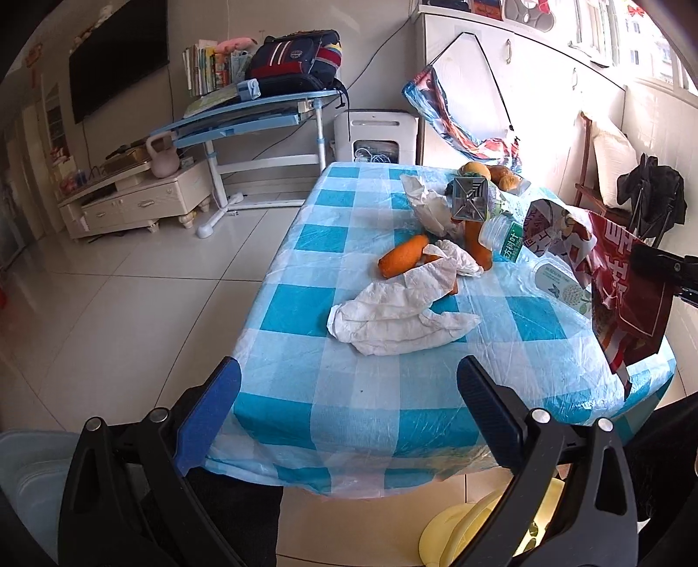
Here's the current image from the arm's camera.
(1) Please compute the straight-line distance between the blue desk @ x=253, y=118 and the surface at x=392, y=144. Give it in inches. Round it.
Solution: 24 inches.
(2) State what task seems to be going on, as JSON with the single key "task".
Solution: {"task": "clearing clutter off the table"}
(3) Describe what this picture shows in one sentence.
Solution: A gripper's view of a home interior shows a table with a blue and white checked cover, cluttered with crumpled tissues, clear bottles, orange and brown food items and a red packet, with a desk, a TV and white cabinets behind it.
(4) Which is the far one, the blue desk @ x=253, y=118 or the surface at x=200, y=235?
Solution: The surface at x=200, y=235.
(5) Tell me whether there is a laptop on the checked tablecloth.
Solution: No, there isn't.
